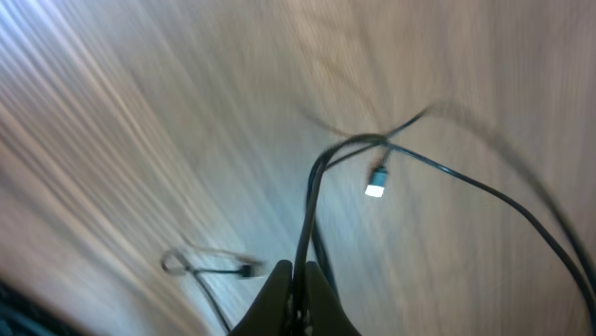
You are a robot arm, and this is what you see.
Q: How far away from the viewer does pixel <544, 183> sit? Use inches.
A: about 13.8 in
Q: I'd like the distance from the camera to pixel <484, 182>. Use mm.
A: about 335 mm
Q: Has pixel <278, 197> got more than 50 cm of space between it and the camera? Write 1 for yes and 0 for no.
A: 0
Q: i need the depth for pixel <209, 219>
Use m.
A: about 0.304 m
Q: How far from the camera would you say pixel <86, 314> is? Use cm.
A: about 34.0 cm
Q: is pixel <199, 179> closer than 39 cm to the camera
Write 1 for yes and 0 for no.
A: 1
